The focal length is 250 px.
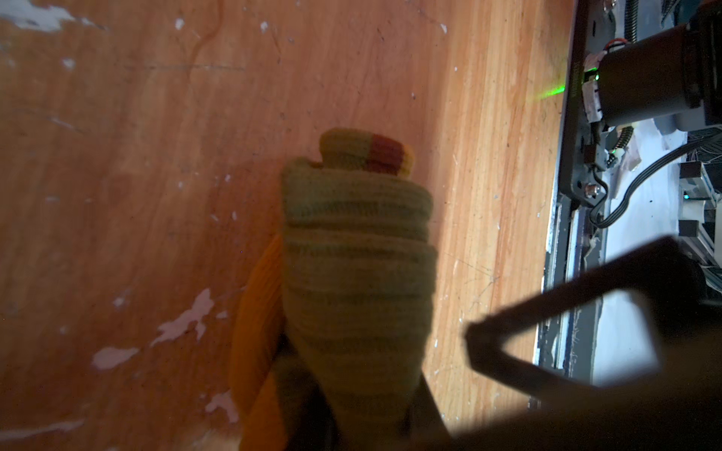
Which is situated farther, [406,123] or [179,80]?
[406,123]

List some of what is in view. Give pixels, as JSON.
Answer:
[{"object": "olive sock", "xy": [356, 273]}]

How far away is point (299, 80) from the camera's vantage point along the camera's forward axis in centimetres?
10.0

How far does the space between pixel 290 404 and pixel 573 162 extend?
26.6 centimetres

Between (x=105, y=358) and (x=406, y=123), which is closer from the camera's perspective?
(x=105, y=358)

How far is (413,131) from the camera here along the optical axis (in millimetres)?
132

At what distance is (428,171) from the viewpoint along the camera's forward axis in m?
0.138

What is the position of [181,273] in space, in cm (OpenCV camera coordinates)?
(-6.0, 1.7, 8.2)

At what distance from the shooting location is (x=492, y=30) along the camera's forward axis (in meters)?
0.165

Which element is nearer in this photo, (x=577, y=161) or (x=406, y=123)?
(x=406, y=123)

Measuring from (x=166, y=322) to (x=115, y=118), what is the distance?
0.059 meters

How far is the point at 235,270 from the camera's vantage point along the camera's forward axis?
0.090 meters

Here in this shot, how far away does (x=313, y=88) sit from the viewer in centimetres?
10.4

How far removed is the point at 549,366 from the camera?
22.5cm

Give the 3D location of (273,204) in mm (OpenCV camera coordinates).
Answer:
(-35, -5, 96)

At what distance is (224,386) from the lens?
8.9 centimetres

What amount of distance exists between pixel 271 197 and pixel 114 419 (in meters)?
0.077

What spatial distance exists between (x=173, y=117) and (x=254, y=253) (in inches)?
1.92
